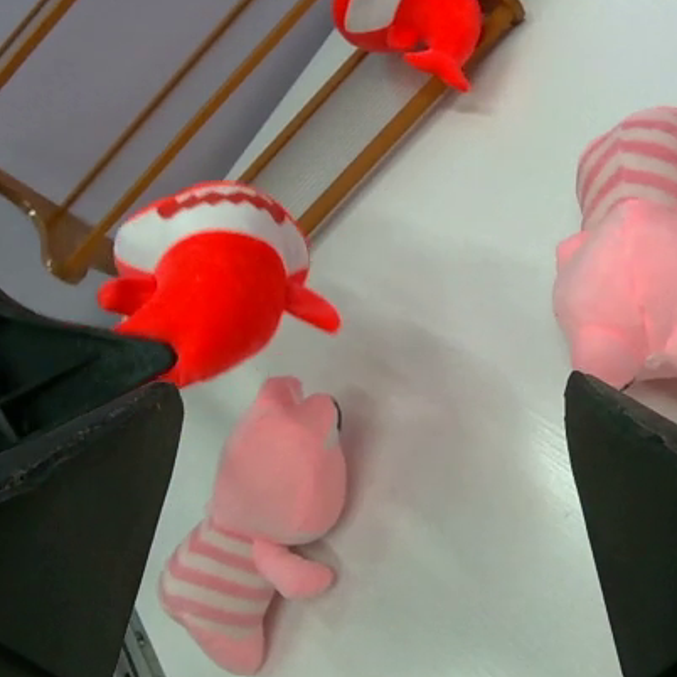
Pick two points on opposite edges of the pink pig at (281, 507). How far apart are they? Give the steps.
True size ≈ 18.9 cm
Edges: (209, 655), (334, 401)
Apparent size = √((334 - 209)² + (655 - 401)²) = 283 px
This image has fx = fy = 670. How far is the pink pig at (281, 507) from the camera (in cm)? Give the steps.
Distance = focal length · true size / apparent size = 670 · 18.9 / 283 = 44.7 cm
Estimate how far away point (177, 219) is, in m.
0.374
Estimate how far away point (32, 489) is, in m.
0.088
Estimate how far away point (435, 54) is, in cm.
59.1
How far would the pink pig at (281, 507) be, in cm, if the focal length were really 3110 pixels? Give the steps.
Distance = focal length · true size / apparent size = 3110 · 18.9 / 283 = 207.7 cm
